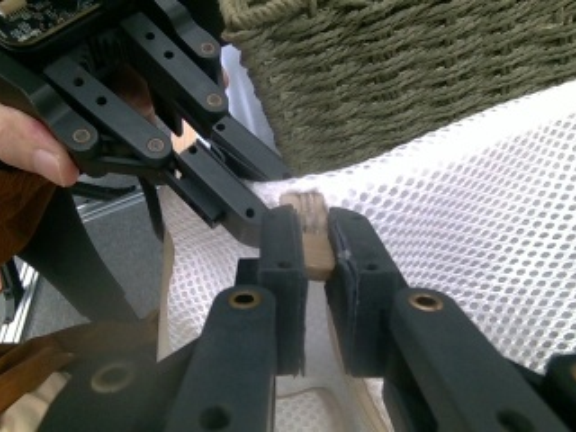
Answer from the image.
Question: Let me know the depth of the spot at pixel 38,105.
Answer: I'd estimate 4.7 in.

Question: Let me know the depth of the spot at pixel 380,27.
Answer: I'd estimate 6.5 in.

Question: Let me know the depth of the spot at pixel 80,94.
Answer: I'd estimate 5.0 in.

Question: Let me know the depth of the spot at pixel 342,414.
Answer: I'd estimate 4.2 in.

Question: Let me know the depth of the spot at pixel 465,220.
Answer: I'd estimate 4.6 in.

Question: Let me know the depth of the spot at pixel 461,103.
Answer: I'd estimate 7.8 in.

